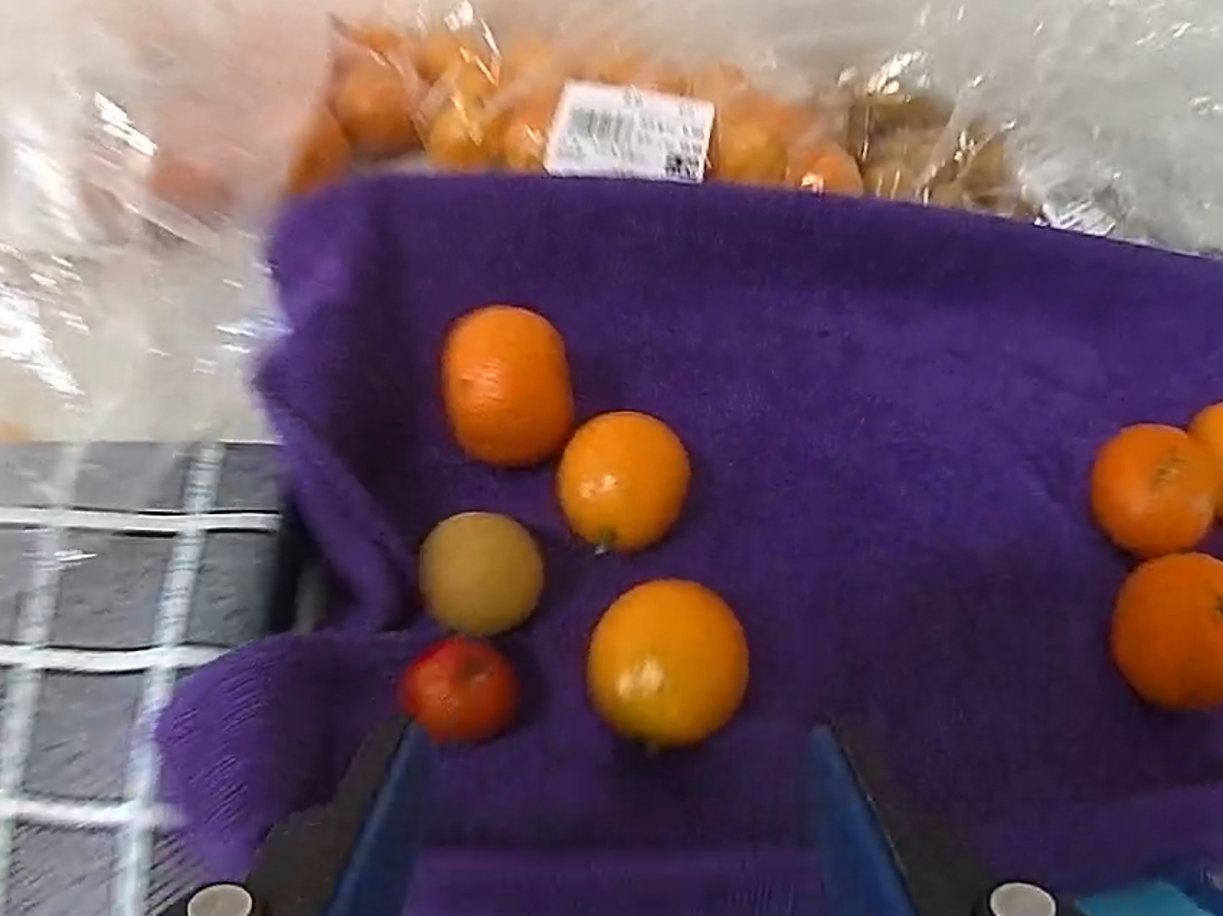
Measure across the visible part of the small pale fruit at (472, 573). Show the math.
True size ≈ 2.7 cm
Edges: (419, 573), (542, 573)
Size in pixels = 542 - 419 = 123 px
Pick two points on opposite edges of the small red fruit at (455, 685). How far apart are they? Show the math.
True size ≈ 2.2 cm
Edges: (424, 653), (500, 730)
Size in pixels = √((500 - 424)² + (730 - 653)²) = 108 px
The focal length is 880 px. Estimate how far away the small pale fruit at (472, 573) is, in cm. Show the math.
Distance = focal length × true size / size in pixels = 880 × 2.7 / 123 = 19.3 cm
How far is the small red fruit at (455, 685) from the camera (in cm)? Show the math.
Distance = focal length × true size / size in pixels = 880 × 2.2 / 108 = 17.9 cm
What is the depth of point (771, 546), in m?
0.221
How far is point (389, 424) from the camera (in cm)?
21.9
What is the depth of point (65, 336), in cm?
22.0
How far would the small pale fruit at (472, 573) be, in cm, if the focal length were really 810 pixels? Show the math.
Distance = focal length × true size / size in pixels = 810 × 2.7 / 123 = 17.8 cm
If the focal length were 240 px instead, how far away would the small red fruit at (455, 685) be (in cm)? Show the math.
Distance = focal length × true size / size in pixels = 240 × 2.2 / 108 = 4.9 cm
